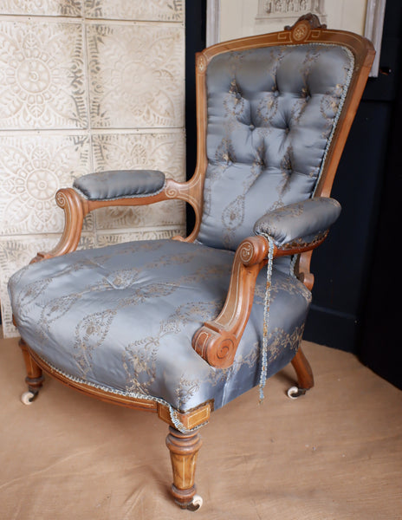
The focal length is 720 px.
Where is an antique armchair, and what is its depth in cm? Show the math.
Location: (227, 257)
Endpoints: (106, 399), (341, 32)
Size in the image = √((341 − 106)² + (399 − 32)²) = 436 px
True size ≈ 106.3 cm
Distance = focal length × true size / size in the image = 720 × 106.3 / 436 = 175.5 cm
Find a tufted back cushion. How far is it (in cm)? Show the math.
Location: (268, 132)
Endpoints: (214, 246), (313, 43)
Size in the image = √((313 − 214)² + (246 − 43)²) = 226 px
True size ≈ 61.6 cm
Distance = focal length × true size / size in the image = 720 × 61.6 / 226 = 196.2 cm
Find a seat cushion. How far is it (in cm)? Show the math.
Location: (149, 321)
Endpoints: (14, 305), (300, 336)
Size in the image = √((300 − 14)² + (336 − 305)²) = 288 px
True size ≈ 64.5 cm
Distance = focal length × true size / size in the image = 720 × 64.5 / 288 = 161.2 cm
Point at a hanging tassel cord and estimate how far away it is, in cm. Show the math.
Location: (266, 320)
Endpoints: (261, 403), (269, 237)
Size in the image = √((269 − 261)² + (403 − 237)²) = 166 px
True size ≈ 37.1 cm
Distance = focal length × true size / size in the image = 720 × 37.1 / 166 = 160.9 cm
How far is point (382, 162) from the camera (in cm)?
221.8
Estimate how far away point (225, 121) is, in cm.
207.0
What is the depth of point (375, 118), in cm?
219.4
